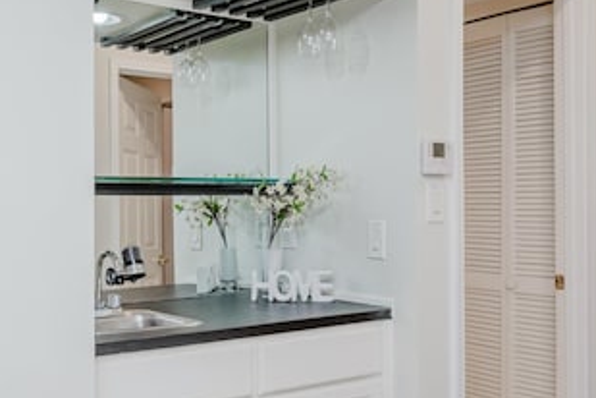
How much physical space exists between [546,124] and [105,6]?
191cm

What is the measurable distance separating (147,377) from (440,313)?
1090 mm

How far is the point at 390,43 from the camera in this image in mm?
2860

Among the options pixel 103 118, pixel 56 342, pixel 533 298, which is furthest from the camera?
pixel 533 298

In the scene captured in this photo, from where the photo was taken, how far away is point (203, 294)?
10.3 feet

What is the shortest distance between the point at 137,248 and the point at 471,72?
6.20 feet

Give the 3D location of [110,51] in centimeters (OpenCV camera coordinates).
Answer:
(-64, -50, 283)

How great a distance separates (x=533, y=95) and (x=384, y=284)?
52.2 inches

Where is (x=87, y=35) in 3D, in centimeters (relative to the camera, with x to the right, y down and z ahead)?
(-53, -41, 209)

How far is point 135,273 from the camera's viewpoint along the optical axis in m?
2.77

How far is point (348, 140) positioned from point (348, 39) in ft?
1.17

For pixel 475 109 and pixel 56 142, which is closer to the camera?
pixel 56 142

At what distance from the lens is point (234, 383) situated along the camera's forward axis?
7.76 feet

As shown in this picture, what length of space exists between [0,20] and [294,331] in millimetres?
1214

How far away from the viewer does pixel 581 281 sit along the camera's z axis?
3.36 metres

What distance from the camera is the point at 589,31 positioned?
3409 millimetres

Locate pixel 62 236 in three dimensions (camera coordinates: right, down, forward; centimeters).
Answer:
(-58, 9, 202)

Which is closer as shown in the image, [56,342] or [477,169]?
[56,342]

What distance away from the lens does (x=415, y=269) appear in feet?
8.97

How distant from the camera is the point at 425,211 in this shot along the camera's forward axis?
109 inches

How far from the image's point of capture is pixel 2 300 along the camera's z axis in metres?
1.92

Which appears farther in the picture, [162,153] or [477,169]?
[477,169]

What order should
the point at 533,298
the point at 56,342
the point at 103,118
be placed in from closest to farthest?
the point at 56,342, the point at 103,118, the point at 533,298
